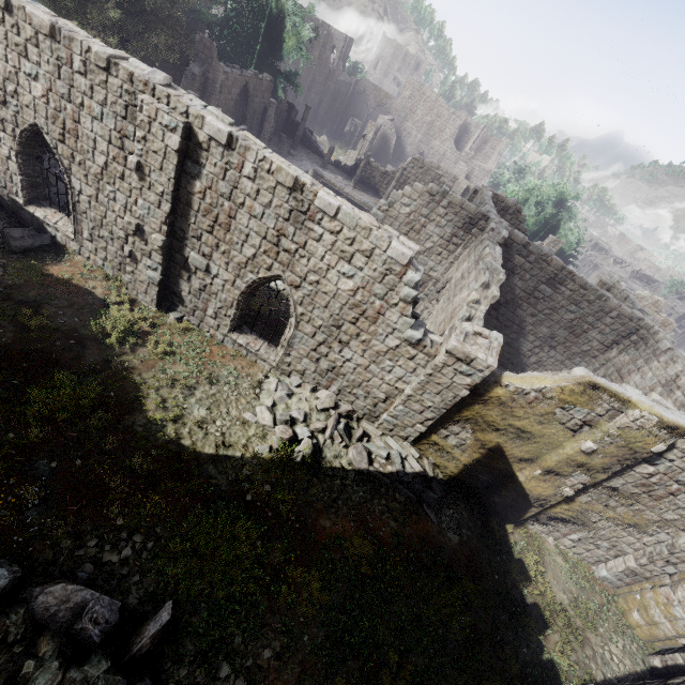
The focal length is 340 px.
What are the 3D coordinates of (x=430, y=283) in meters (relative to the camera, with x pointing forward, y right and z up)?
(18.86, 4.86, 3.27)

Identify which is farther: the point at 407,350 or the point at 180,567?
the point at 407,350

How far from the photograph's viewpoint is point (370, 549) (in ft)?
30.4

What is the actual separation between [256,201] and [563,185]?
66225 mm

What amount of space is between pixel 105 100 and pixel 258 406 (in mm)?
9240

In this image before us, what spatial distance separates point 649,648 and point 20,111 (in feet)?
83.6

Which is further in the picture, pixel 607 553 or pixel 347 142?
pixel 347 142

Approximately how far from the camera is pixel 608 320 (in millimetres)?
17141

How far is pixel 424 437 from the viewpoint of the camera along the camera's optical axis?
38.3 ft

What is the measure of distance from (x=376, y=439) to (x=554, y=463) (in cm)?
545

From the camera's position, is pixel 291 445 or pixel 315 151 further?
pixel 315 151

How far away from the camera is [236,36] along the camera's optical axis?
91.1 feet

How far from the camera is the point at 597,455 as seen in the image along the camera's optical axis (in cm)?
966

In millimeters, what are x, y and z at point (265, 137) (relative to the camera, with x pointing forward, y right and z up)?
(27281, -6096, 16326)

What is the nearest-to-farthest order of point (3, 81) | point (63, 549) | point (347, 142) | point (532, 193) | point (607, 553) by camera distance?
point (63, 549), point (3, 81), point (607, 553), point (532, 193), point (347, 142)

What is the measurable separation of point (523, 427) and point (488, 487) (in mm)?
3281

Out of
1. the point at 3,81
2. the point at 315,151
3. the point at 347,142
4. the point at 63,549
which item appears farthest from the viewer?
the point at 347,142

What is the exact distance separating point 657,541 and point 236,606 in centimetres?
1306

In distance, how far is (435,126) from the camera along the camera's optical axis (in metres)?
57.8

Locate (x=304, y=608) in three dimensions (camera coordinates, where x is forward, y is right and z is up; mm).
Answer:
(7441, -826, -5779)

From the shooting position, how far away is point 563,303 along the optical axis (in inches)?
682

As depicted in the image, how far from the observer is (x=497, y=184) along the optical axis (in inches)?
2596

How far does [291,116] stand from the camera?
113 ft
